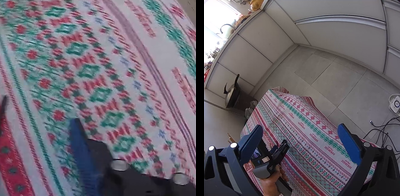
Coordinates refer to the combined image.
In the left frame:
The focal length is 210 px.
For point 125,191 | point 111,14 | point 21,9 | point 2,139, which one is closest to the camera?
point 125,191

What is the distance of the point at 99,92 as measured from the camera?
0.463 feet

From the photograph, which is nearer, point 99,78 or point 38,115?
point 38,115

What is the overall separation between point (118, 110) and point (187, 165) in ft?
0.23

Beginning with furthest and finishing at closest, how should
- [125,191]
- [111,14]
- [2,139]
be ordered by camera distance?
1. [111,14]
2. [2,139]
3. [125,191]

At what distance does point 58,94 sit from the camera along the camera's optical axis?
132 millimetres

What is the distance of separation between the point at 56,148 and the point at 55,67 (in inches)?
2.04

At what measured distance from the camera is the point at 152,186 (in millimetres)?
82

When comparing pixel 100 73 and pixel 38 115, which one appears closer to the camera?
pixel 38 115

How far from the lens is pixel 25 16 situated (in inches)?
5.54

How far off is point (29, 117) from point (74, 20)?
80mm

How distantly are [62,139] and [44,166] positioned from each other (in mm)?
19

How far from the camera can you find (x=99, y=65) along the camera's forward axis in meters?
0.15

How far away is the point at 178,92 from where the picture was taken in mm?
161

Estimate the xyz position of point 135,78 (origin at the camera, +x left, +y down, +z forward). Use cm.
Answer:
(-2.7, -1.3, 15.2)

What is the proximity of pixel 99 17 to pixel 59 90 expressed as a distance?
0.226 feet

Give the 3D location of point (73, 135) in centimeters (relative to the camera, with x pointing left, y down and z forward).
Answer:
(1.3, 2.1, 11.8)

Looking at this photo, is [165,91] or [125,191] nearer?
[125,191]

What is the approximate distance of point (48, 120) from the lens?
0.412 ft

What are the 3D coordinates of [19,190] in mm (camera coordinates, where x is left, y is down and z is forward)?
(40, 53, 107)

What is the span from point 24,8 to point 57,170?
115 millimetres

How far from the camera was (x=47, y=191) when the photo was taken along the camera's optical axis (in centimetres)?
11.2

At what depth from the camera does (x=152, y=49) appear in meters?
0.17
